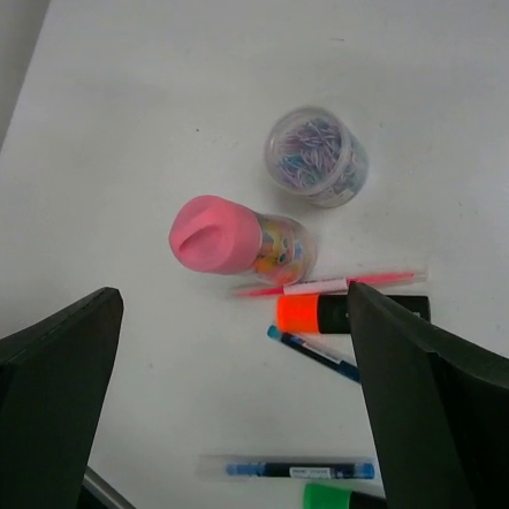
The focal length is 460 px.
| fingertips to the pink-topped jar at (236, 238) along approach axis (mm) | 69 |
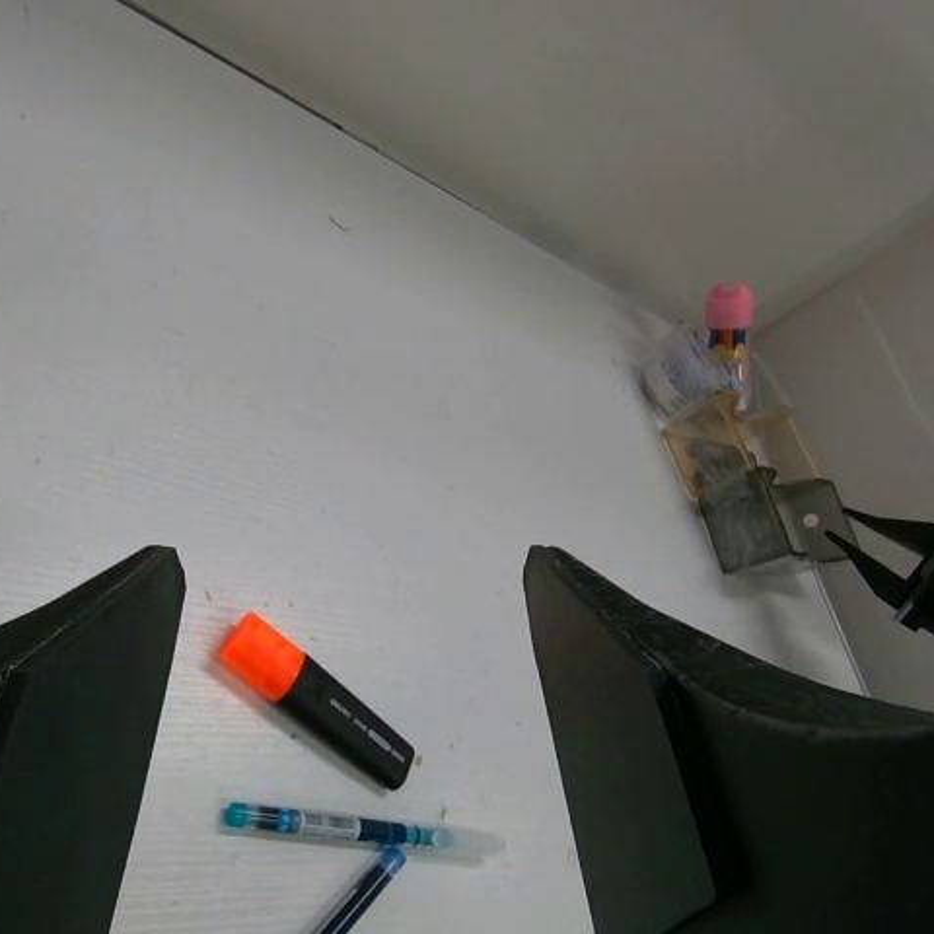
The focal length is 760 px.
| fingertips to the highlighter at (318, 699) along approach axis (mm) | 52 |
